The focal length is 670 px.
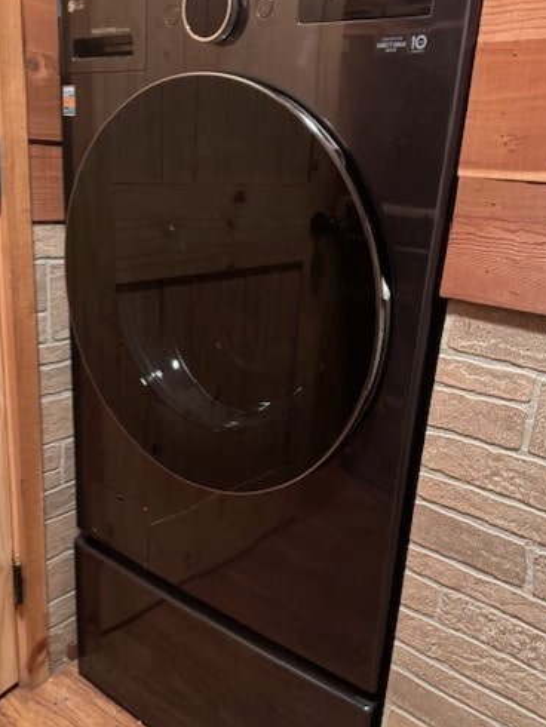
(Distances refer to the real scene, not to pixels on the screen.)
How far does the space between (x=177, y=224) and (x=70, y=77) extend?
32 cm

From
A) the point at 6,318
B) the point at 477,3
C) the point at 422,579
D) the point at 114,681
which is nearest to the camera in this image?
the point at 477,3

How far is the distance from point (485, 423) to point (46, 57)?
2.88 ft

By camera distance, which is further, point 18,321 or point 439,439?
point 18,321

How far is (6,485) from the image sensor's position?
1.23 meters

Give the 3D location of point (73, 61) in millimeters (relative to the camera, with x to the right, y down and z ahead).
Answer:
(-308, -464, 1052)

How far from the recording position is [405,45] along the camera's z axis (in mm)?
751

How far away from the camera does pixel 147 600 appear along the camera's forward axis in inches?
47.9

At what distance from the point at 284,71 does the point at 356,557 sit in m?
0.64

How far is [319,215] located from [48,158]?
55 centimetres

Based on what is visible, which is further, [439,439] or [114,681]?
[114,681]

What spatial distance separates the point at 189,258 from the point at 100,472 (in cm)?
48

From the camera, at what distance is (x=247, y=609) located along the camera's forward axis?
108 cm

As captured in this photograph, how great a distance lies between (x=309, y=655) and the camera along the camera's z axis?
40.3 inches

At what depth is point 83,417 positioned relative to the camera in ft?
4.06

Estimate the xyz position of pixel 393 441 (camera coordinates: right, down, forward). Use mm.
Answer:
(155, 100, 860)

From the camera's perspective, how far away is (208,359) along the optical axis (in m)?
1.00

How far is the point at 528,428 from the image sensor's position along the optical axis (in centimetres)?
77

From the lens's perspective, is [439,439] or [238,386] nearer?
[439,439]

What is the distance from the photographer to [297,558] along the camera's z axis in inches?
39.1

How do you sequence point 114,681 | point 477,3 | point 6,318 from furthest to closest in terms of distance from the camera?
point 114,681, point 6,318, point 477,3

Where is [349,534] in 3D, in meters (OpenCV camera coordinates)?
(0.11, 0.24, 0.93)

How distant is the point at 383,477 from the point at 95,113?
69cm
